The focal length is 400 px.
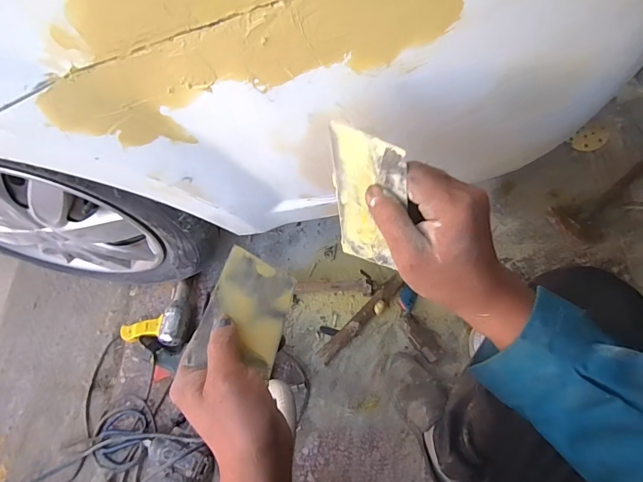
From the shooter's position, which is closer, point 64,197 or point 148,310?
point 64,197

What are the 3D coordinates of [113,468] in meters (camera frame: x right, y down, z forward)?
(-0.418, 0.457, 0.799)

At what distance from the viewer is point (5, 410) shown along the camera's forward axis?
877 millimetres

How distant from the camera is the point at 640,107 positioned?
3.721 feet

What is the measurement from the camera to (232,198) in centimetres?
55.7

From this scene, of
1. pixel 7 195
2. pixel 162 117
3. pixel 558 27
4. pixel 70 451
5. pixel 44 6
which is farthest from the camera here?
pixel 70 451

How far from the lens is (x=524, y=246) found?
3.191ft

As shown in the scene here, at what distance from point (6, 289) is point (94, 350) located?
1.041 feet

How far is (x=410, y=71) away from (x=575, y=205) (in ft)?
2.759

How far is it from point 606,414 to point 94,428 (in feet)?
3.027

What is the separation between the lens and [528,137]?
46.8 centimetres

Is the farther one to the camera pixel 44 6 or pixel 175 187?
pixel 175 187

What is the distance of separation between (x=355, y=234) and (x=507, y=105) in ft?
0.707

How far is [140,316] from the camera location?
3.089 ft

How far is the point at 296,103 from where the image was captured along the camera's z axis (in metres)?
0.397

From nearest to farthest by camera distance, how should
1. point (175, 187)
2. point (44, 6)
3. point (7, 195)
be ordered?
point (44, 6), point (175, 187), point (7, 195)

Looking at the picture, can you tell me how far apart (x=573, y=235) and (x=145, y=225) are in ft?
3.079

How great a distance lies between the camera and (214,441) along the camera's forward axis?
0.303 m

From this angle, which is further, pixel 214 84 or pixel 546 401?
pixel 214 84

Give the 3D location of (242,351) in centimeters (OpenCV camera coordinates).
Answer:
(-7.1, 10.0, 35.7)

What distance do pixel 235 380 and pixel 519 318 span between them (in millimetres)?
230

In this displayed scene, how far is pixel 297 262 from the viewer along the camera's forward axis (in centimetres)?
97.5

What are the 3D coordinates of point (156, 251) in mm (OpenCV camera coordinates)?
(-319, 20, 768)
